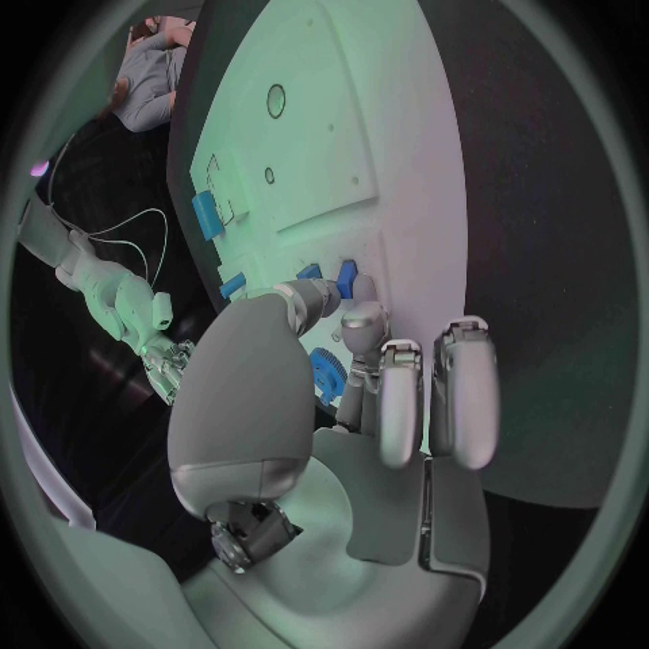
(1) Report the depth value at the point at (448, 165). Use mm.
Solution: 70 mm
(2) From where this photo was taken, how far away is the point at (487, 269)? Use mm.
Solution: 81 mm
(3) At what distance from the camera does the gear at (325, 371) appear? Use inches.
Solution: 8.5 in
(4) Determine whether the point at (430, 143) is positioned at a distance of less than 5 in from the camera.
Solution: Yes
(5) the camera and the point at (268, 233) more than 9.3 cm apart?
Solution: Yes
